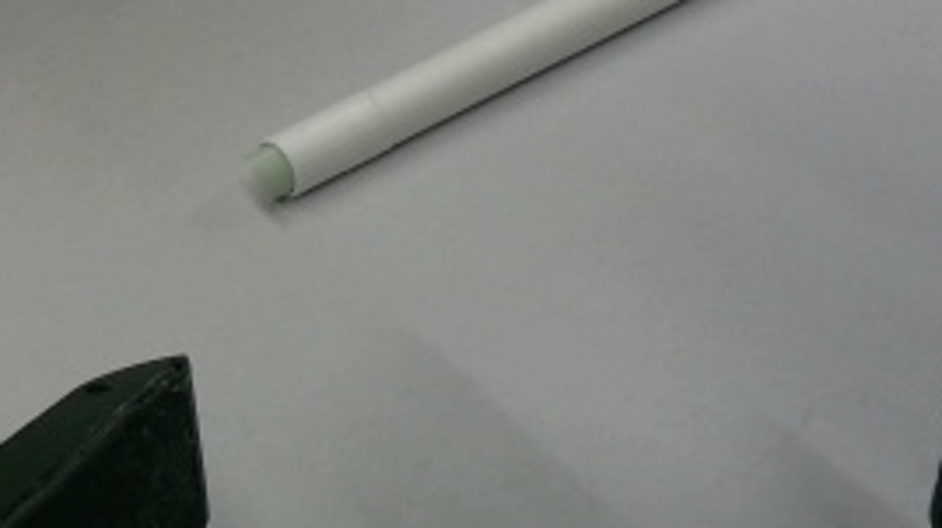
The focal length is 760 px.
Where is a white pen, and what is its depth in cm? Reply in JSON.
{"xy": [527, 40], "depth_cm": 15.5}
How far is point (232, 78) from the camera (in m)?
0.17
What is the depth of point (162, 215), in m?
0.16
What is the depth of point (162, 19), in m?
0.19
